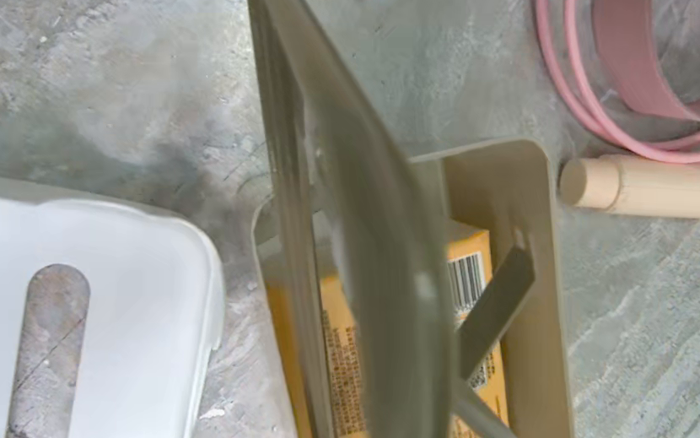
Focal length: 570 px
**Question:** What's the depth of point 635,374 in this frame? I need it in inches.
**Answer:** roughly 13.7 in

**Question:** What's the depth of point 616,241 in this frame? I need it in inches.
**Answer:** roughly 13.0 in

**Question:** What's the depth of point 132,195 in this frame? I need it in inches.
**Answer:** roughly 10.1 in

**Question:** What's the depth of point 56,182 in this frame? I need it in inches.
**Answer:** roughly 9.8 in

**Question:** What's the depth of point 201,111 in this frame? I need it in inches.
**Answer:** roughly 10.2 in

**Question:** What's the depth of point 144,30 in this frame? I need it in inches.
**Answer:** roughly 9.8 in

